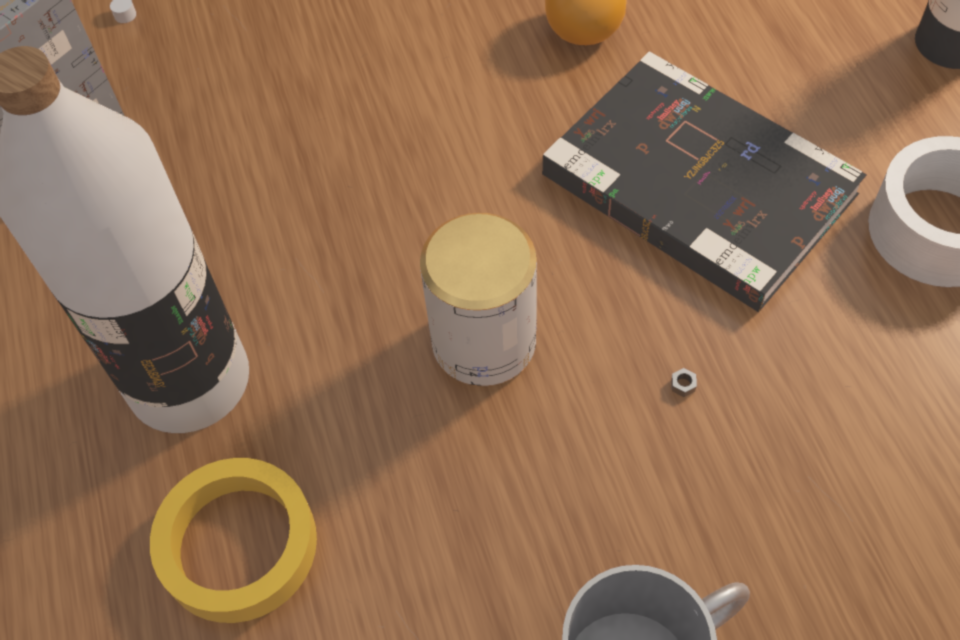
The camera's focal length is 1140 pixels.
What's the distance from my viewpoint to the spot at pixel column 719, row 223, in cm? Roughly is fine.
About 83 centimeters.

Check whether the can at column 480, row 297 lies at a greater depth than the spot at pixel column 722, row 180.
No.

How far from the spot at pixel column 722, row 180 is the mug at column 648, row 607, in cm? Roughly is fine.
About 33 centimeters.

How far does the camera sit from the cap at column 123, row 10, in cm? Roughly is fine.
About 98 centimeters.

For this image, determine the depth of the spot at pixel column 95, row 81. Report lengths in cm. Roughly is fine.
About 86 centimeters.

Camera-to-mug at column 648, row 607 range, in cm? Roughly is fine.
About 68 centimeters.

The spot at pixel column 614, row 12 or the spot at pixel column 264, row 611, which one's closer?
The spot at pixel column 264, row 611.

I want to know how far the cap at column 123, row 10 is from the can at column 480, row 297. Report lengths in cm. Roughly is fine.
About 49 centimeters.

